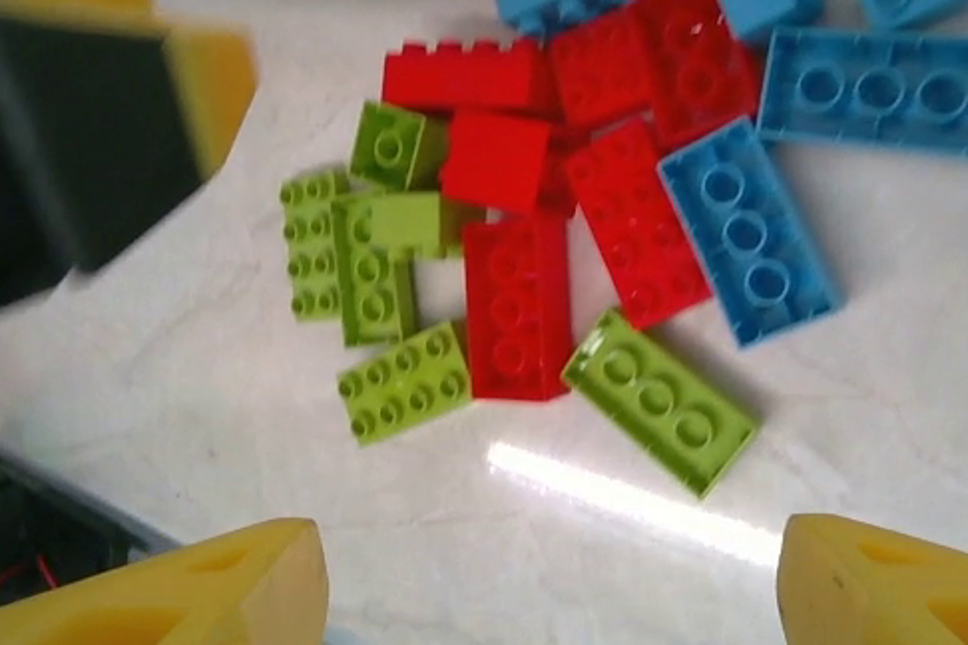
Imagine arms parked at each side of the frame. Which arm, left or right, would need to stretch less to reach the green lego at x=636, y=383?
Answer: Right
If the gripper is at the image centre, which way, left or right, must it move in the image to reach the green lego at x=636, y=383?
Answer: Right
